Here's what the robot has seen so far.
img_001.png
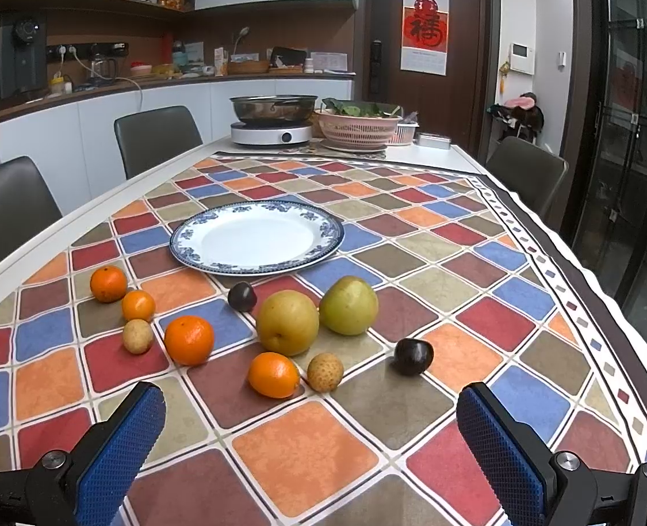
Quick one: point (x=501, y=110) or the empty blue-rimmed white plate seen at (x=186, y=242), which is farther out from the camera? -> point (x=501, y=110)
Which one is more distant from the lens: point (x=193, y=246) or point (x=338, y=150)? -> point (x=338, y=150)
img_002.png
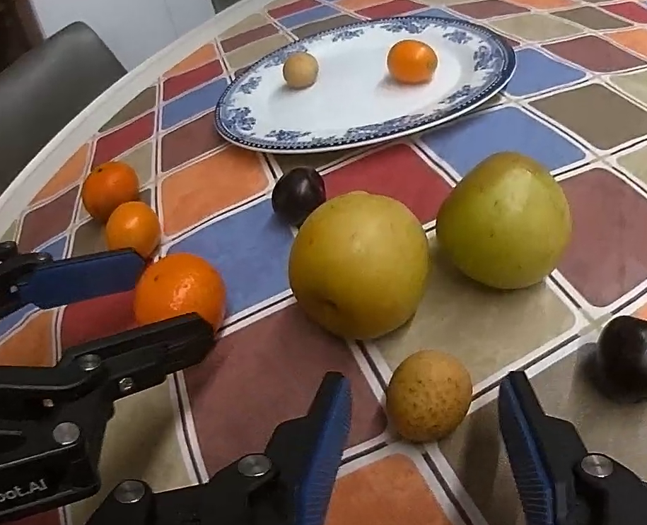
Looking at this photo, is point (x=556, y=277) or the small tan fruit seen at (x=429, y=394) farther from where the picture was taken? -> point (x=556, y=277)
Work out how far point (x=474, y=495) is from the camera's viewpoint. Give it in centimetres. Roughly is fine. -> 11 centimetres
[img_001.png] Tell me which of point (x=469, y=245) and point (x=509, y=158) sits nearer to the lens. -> point (x=469, y=245)
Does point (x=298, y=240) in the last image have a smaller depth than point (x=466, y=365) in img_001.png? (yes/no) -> yes
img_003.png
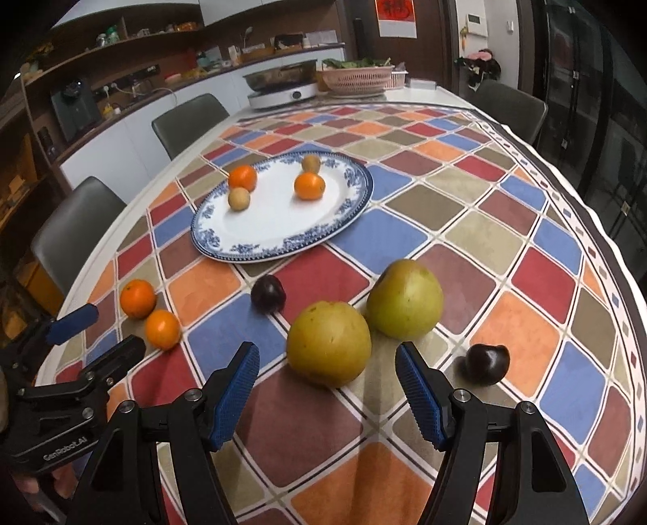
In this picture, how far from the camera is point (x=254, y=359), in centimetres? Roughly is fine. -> 11 centimetres
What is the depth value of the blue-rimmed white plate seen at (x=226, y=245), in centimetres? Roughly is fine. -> 23 centimetres
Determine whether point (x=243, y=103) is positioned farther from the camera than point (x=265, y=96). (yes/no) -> yes
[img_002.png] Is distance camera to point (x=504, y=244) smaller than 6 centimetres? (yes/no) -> no
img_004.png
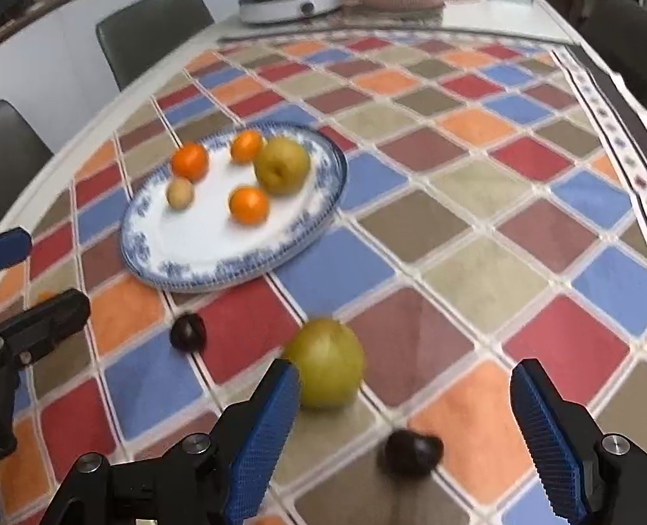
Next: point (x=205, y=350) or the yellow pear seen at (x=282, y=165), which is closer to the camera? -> point (x=205, y=350)
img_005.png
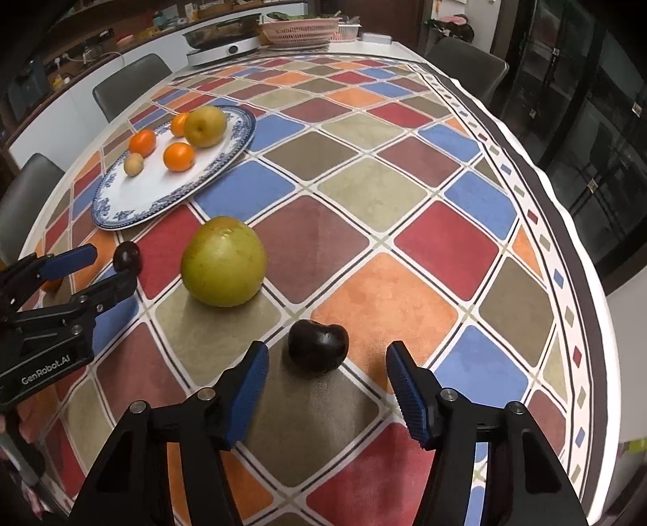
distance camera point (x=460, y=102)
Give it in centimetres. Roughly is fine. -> 31 centimetres
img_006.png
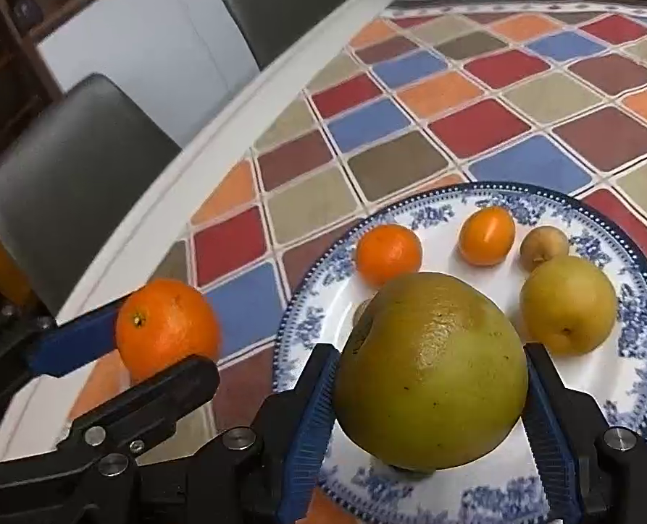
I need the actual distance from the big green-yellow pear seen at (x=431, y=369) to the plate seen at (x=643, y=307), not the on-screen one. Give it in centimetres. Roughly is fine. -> 16 centimetres
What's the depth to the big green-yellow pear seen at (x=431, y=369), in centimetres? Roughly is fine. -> 9 centimetres
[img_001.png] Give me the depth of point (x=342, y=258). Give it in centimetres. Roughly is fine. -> 41 centimetres
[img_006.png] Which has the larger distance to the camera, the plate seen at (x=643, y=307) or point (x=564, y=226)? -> point (x=564, y=226)
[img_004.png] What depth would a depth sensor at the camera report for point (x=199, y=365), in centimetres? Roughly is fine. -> 25 centimetres
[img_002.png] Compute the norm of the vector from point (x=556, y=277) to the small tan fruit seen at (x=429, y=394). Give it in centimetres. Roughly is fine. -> 8 centimetres
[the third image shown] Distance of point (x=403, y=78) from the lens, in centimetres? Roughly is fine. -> 70 centimetres
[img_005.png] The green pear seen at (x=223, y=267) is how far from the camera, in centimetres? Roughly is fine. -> 11 centimetres
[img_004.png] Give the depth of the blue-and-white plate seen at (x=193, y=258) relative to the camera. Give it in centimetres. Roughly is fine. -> 31 centimetres
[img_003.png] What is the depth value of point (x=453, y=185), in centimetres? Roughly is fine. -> 26 centimetres
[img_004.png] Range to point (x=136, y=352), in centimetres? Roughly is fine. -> 26 centimetres
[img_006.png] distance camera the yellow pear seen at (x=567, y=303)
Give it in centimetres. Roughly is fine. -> 17 centimetres
